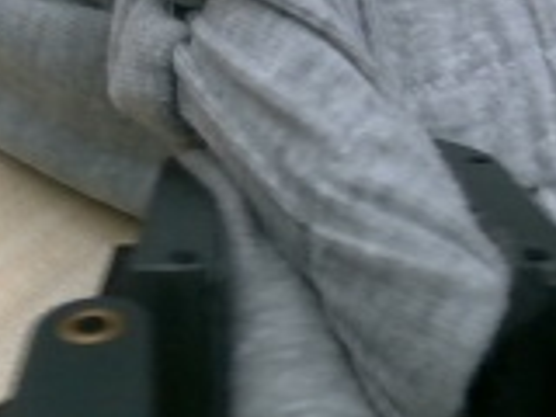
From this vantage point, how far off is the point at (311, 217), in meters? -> 0.083
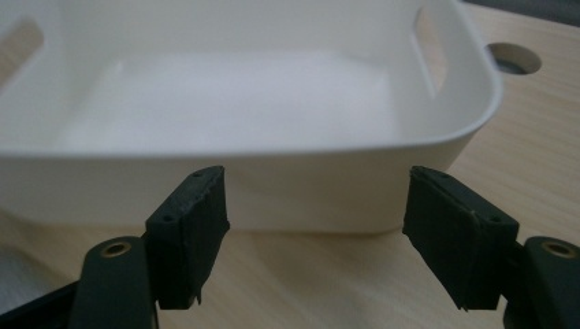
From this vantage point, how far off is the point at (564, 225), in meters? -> 0.176
